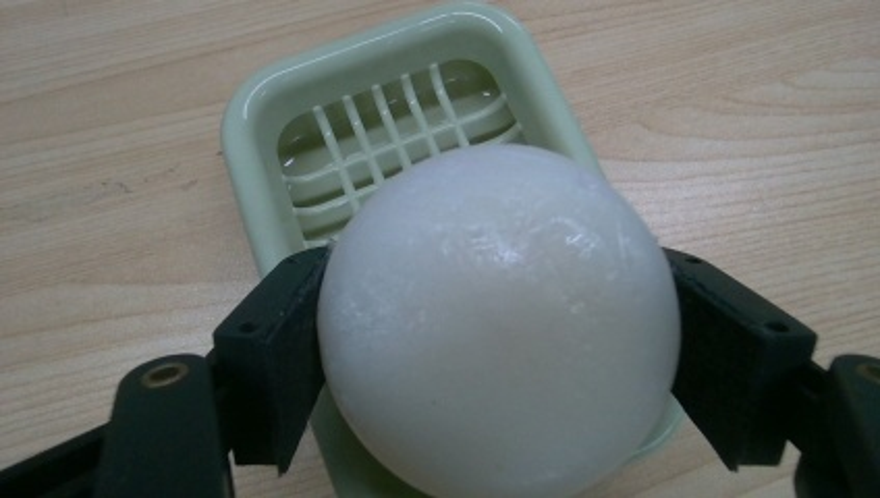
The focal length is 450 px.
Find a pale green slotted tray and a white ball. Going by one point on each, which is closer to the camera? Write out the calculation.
Pale green slotted tray: at (434, 84), depth ≈ 12.9 cm
White ball: at (499, 306), depth ≈ 6.8 cm
Comparison: 6.8 < 12.9
Closer: white ball
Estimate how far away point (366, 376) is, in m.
0.072
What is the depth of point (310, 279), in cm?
8.2
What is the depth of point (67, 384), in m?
0.130
